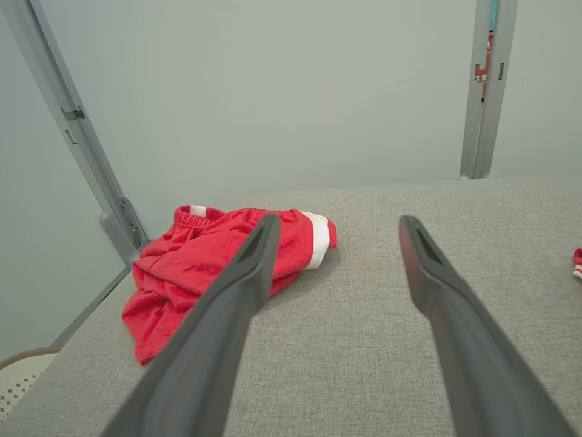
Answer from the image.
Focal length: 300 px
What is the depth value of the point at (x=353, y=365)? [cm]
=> 21.4
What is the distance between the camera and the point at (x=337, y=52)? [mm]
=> 621
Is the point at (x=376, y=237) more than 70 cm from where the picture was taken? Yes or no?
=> no
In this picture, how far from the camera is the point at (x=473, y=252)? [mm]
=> 277
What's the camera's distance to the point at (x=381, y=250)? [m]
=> 0.306
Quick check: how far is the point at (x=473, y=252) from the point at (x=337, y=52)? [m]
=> 0.530
